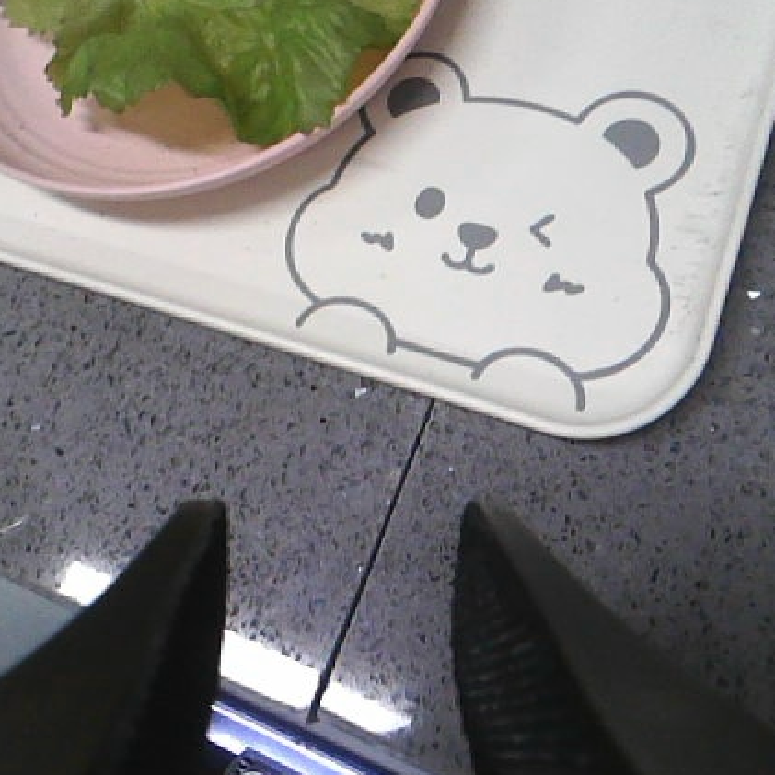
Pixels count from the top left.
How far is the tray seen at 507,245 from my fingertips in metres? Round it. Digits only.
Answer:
0.16
